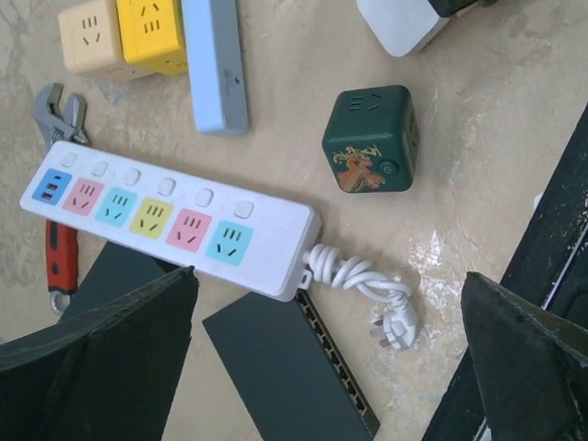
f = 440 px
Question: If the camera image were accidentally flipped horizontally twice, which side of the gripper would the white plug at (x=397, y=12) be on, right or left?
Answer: right

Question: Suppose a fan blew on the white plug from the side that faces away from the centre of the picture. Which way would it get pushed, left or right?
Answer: left

